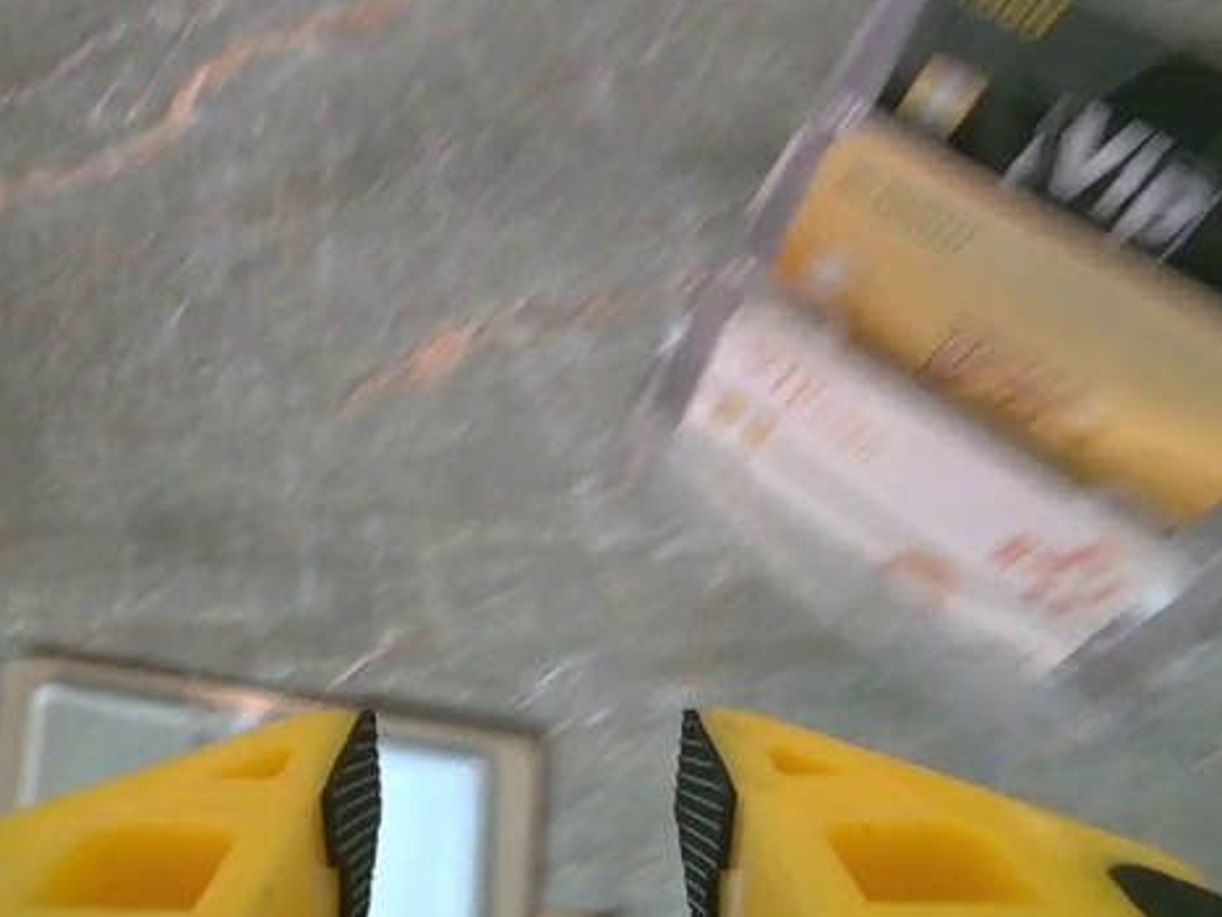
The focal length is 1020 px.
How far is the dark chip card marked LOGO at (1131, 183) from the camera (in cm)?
16.5
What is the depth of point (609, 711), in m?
0.241
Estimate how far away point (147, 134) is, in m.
0.301
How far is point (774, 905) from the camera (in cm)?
6.6
